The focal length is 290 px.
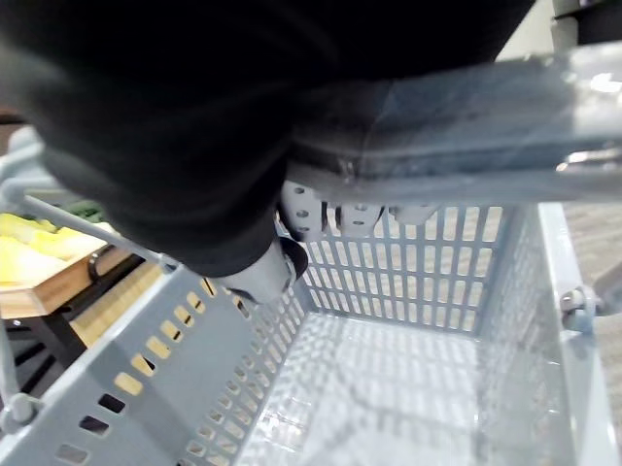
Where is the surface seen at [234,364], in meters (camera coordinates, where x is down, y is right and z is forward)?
(0.113, -0.064, 0.276)

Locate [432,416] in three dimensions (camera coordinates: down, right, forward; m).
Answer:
(0.163, 0.122, 0.276)

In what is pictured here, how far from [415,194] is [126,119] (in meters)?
0.052

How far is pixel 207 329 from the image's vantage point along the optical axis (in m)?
0.245

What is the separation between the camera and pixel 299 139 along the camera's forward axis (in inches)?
2.51

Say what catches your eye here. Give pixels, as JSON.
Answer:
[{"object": "mesh floor", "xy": [389, 388]}]

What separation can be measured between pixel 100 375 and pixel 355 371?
240mm

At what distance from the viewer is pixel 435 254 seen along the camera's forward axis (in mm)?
267

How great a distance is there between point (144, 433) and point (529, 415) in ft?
0.733

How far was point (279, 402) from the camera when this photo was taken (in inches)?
12.39

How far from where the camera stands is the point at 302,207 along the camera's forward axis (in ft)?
0.321

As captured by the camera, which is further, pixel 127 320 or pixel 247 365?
pixel 247 365

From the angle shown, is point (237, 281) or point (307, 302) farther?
point (307, 302)

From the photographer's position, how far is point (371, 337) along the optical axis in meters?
0.347

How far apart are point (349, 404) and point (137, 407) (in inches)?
7.78

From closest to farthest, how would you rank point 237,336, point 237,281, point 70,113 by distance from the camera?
point 70,113 < point 237,281 < point 237,336

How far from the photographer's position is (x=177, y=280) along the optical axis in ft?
0.720

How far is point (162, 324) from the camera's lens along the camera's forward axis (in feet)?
0.689
